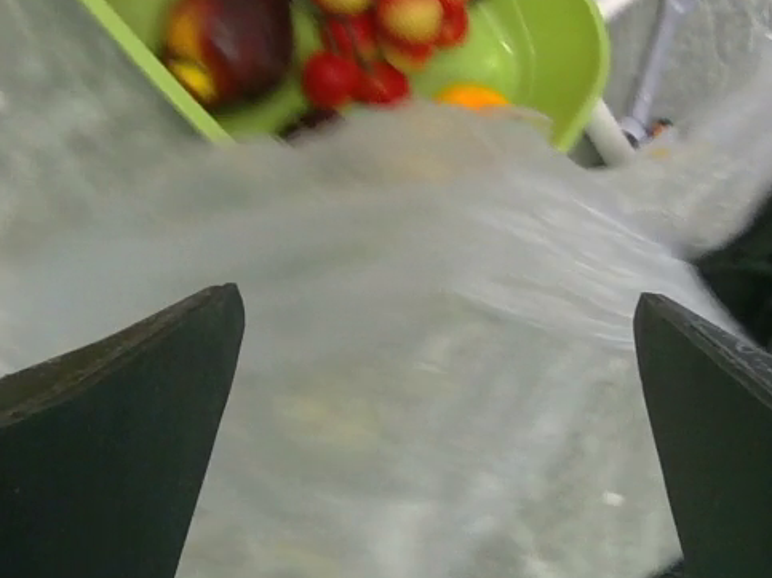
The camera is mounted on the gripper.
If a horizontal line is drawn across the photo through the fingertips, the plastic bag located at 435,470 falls below it.
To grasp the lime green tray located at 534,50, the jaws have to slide right.
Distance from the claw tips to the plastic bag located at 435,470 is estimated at 0.351 metres.
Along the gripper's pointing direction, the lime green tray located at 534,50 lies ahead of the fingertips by 0.359 metres.
